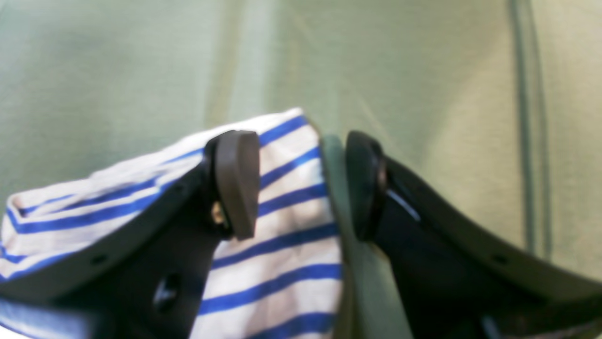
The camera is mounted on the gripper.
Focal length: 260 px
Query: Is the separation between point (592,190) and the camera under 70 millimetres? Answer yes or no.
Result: No
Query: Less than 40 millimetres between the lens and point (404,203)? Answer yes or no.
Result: No
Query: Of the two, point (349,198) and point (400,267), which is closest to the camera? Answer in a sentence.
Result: Between point (349,198) and point (400,267), the one that comes first in depth is point (400,267).
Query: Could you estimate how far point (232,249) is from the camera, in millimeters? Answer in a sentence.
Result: From the viewpoint of this photo, point (232,249) is 113 millimetres away.
